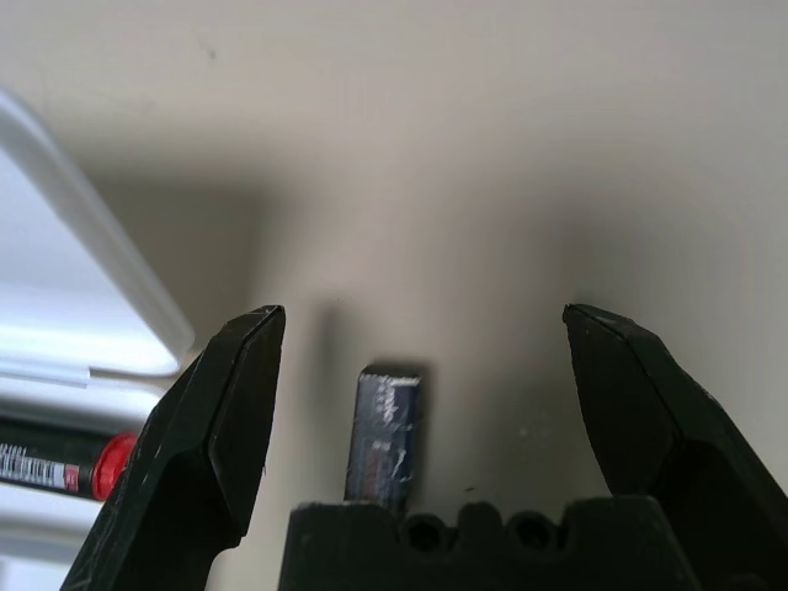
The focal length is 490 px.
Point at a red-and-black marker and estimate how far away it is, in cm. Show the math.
Position in the image: (72, 462)
Edge pixels: (60, 493), (67, 428)
Size in the image = √((67 - 60)² + (493 - 428)²) = 65 px
Actual size ≈ 1.6 cm
Distance from the camera = focal length · actual size / size in the image = 490 · 1.6 / 65 = 12.1 cm
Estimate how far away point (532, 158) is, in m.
0.14
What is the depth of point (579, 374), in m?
0.12
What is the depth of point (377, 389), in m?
0.12
